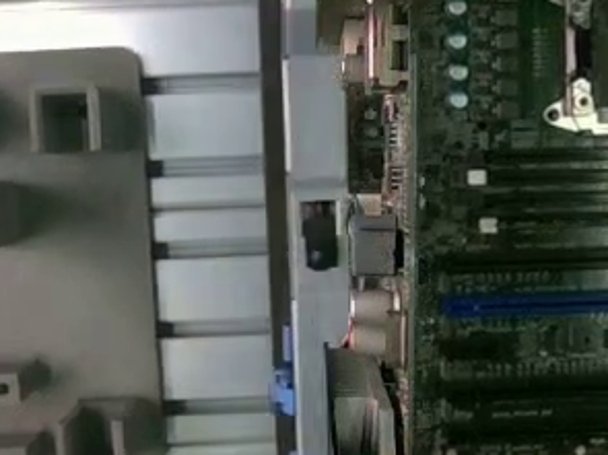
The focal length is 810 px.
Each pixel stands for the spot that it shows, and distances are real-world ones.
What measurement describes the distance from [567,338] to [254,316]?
0.499 ft

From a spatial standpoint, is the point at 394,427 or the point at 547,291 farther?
the point at 547,291

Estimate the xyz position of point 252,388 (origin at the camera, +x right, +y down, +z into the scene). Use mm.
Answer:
(-26, 81, 407)

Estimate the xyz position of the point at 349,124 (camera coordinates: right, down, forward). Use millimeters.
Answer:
(13, -29, 231)

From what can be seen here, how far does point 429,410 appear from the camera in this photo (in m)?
0.385

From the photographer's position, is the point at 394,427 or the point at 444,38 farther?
the point at 444,38

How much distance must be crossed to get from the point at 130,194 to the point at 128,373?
8.9cm

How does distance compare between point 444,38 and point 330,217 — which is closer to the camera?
point 330,217

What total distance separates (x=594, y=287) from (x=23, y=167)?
0.914 ft

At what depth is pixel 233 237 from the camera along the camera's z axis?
40.1cm

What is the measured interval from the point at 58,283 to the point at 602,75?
276 mm

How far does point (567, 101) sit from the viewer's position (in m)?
0.369

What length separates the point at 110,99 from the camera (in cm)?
37.3

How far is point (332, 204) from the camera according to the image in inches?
9.06

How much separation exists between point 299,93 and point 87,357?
0.751ft

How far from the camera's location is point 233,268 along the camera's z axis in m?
0.402

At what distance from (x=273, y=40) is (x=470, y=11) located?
9.1 centimetres

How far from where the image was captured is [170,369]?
0.407 meters

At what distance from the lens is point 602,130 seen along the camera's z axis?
37.2 cm

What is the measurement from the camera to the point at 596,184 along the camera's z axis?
37.4cm

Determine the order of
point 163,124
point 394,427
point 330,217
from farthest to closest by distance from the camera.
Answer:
point 163,124 → point 330,217 → point 394,427

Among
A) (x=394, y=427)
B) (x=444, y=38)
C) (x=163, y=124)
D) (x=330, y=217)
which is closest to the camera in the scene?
(x=394, y=427)

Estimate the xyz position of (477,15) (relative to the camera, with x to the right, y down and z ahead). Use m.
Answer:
(0.079, -0.096, 0.370)
